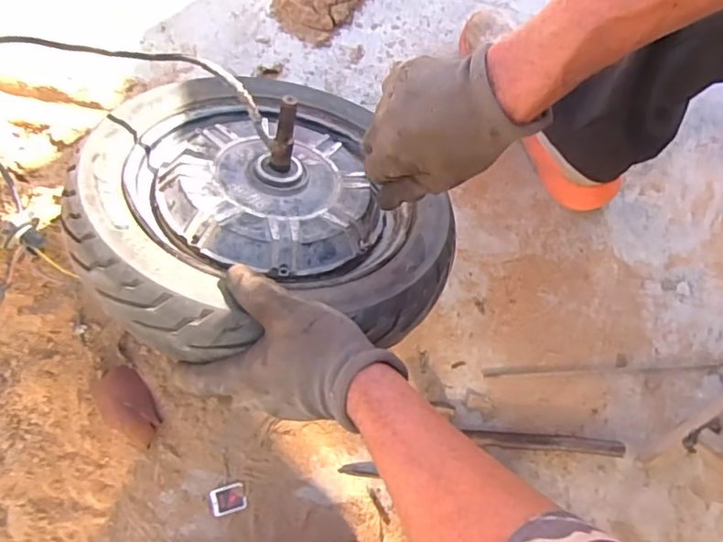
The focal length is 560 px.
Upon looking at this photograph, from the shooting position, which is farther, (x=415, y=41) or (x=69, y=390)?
(x=415, y=41)

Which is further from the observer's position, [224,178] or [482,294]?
[482,294]

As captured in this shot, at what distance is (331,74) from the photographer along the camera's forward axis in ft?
2.380

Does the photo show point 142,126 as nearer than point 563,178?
Yes

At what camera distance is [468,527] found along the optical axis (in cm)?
27.7

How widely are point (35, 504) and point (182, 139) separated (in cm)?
41.3

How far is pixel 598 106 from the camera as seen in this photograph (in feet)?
1.723

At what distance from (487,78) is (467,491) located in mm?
263

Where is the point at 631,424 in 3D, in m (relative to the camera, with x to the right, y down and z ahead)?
(0.308, 0.175, 0.637)

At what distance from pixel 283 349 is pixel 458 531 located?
16.9 cm

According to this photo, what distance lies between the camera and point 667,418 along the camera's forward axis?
63.6cm

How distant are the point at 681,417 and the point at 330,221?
46.5cm

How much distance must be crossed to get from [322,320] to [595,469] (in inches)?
16.33

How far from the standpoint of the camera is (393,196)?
45.4 centimetres

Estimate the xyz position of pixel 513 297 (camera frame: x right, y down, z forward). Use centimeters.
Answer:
(18.2, 3.1, 66.5)

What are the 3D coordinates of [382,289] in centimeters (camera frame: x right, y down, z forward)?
(1.7, 1.5, 45.8)

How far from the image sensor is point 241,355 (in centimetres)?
41.4

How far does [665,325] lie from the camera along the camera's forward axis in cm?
66.1

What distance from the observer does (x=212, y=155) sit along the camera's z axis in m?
0.526

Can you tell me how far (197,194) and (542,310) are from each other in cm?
41.6

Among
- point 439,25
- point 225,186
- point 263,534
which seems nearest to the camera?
point 225,186

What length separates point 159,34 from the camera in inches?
28.75

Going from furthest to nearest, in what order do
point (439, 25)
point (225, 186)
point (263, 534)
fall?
point (439, 25) > point (263, 534) > point (225, 186)
